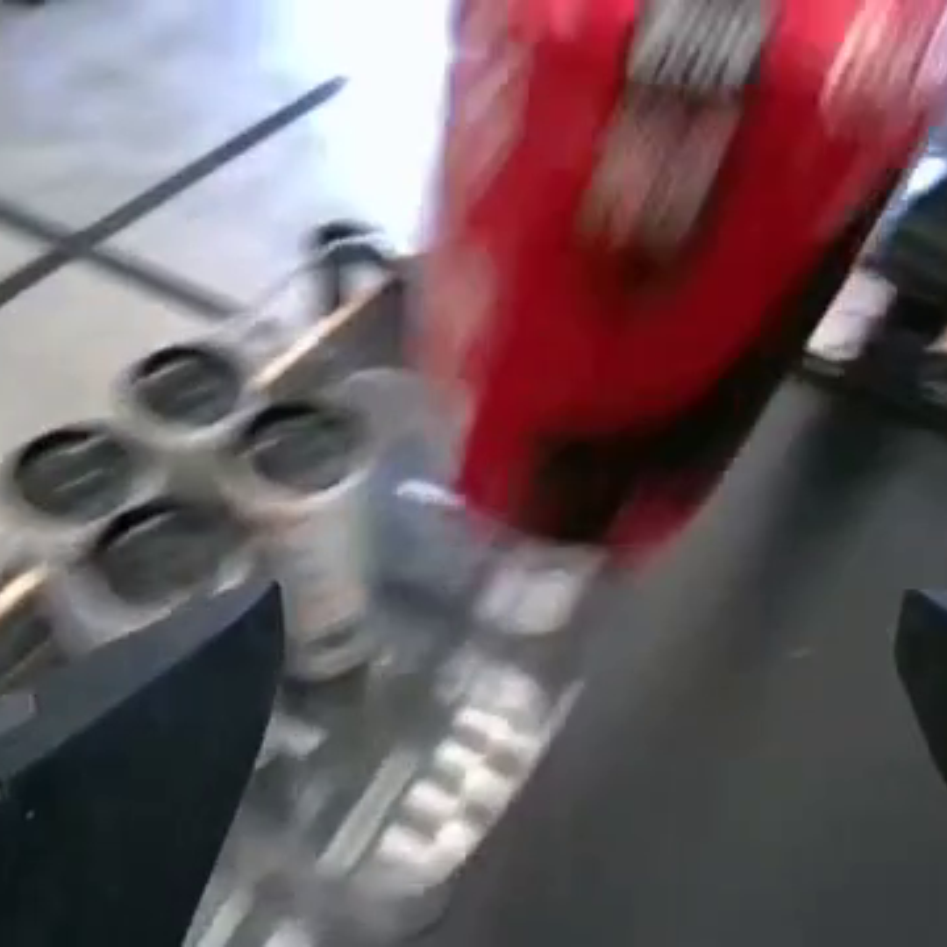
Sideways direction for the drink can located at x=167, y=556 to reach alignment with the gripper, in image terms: right.
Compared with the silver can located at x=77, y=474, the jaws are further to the right in the image.
